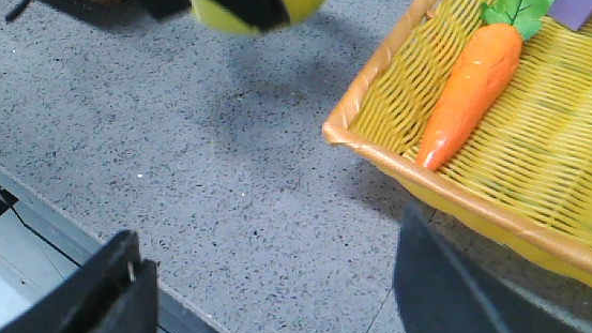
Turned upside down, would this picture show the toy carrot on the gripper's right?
no
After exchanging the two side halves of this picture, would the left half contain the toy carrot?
yes
